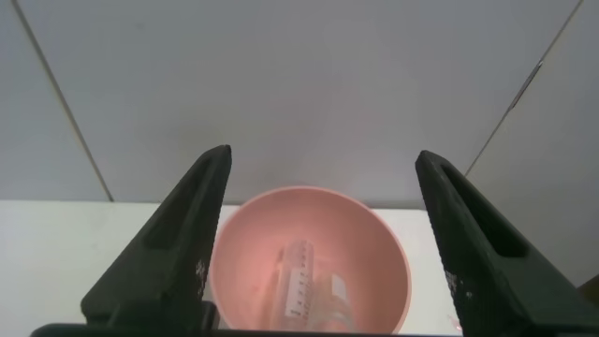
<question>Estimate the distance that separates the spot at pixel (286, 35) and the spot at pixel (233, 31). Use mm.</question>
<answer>About 39 millimetres</answer>
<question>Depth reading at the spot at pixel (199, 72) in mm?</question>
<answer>About 239 millimetres</answer>
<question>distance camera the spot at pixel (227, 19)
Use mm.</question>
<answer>About 214 millimetres</answer>
